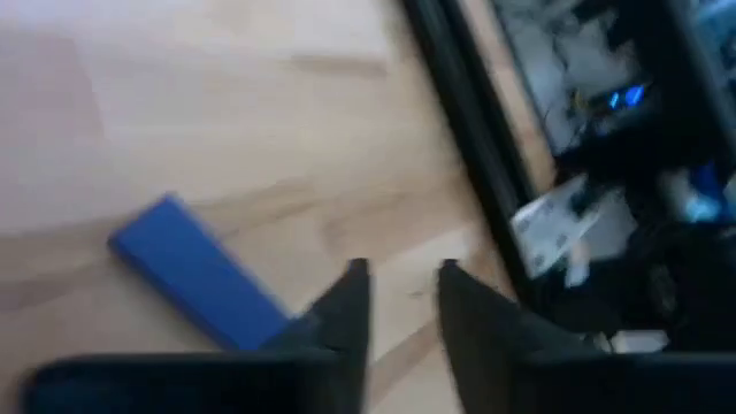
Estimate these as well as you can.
[request] Quick one: depth of the block at pixel column 197, row 276?
[1] 68 millimeters
[2] 136 millimeters
[reply] 2
[request] depth check: the spot at column 263, row 192 beyond the spot at column 346, row 344?
[1] No
[2] Yes
[reply] 2
[request] How far into the scene is the spot at column 146, row 53, counting from the camera?
[1] 160 millimeters
[2] 107 millimeters
[reply] 1
[request] Which sits further from the lens, the spot at column 169, row 44 or the spot at column 274, row 33?
[1] the spot at column 169, row 44
[2] the spot at column 274, row 33
[reply] 2
[request] The spot at column 343, row 114 is it farther from camera than the spot at column 285, row 128?
[1] Yes
[2] No
[reply] 1
[request] Quick check: how far is the block at pixel column 197, row 276 from the spot at column 343, row 114?
[1] 67 millimeters
[2] 534 millimeters
[3] 133 millimeters
[4] 267 millimeters
[reply] 3
